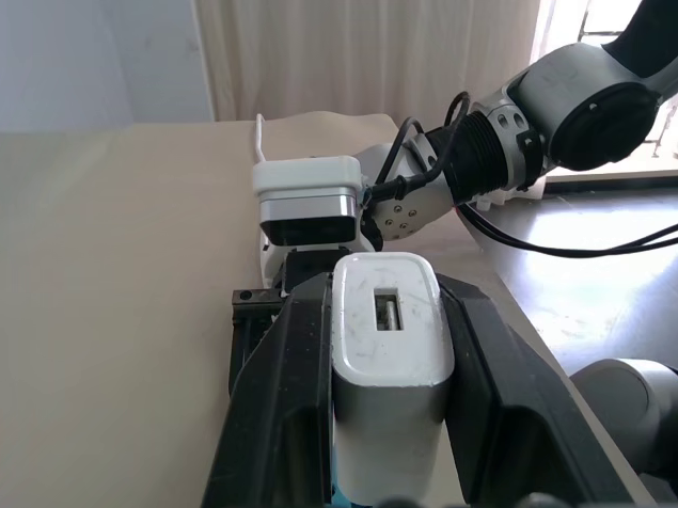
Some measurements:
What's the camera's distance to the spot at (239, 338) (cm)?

The spot at (239, 338) has a depth from the camera of 21.1cm.

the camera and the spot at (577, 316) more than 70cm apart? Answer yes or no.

Yes

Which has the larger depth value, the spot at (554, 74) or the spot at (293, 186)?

Between the spot at (554, 74) and the spot at (293, 186), the more distant from the lens is the spot at (554, 74).

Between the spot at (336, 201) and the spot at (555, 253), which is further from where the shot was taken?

For the spot at (555, 253) versus the spot at (336, 201), the deeper object is the spot at (555, 253).

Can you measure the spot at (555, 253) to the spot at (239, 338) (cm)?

The spot at (555, 253) and the spot at (239, 338) are 26.3cm apart.

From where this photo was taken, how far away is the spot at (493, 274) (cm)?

Looking through the camera, the spot at (493, 274) is about 32.1cm away.

